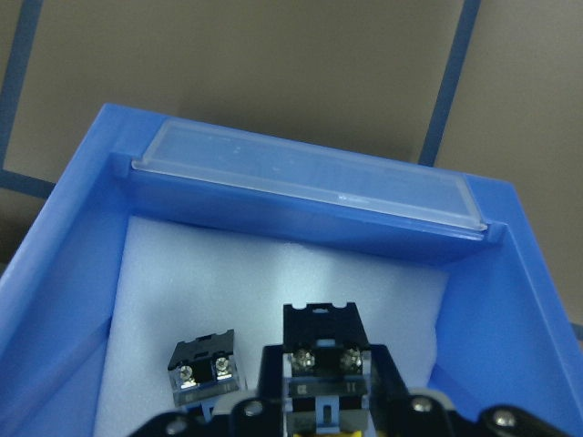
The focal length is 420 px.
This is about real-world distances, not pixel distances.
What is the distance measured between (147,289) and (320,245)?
9.1 centimetres

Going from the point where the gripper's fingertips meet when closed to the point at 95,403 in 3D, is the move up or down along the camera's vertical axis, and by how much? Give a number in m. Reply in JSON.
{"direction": "down", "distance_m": 0.034}

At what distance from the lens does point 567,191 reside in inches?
10.52

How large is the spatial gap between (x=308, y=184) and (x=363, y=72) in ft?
0.33

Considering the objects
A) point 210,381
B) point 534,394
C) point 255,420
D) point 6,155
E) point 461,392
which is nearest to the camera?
point 255,420

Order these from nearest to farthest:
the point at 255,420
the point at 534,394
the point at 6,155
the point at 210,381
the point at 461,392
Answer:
the point at 255,420 < the point at 534,394 < the point at 210,381 < the point at 461,392 < the point at 6,155

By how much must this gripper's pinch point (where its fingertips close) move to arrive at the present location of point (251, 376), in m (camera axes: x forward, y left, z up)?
(0.058, 0.034, -0.023)

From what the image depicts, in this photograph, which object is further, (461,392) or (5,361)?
(461,392)

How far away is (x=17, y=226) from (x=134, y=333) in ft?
0.30

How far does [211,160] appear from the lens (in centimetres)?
18.3

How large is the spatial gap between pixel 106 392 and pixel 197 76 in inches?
6.92

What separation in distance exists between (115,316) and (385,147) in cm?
17.6

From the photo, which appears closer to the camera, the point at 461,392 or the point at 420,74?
the point at 461,392

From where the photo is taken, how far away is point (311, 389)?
0.413ft

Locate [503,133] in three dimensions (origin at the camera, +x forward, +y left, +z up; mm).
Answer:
(260, -128, 51)

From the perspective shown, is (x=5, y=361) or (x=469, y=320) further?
(x=469, y=320)

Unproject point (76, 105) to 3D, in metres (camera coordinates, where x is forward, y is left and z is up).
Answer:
(0.232, 0.122, 0.061)

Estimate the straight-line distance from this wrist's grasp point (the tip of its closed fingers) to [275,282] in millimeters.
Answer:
70

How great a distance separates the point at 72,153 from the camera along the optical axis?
0.765 feet

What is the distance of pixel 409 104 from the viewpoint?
25.3 cm

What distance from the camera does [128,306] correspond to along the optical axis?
21.2 centimetres

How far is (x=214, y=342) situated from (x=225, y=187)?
0.253 ft

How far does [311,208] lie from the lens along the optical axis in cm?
18.6

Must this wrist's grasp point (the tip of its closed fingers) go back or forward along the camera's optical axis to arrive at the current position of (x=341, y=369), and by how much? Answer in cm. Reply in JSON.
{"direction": "back", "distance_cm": 2.3}

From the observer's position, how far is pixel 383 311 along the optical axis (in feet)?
0.75

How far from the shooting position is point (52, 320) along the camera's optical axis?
5.80 inches

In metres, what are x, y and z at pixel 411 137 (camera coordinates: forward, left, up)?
(0.254, -0.069, 0.047)
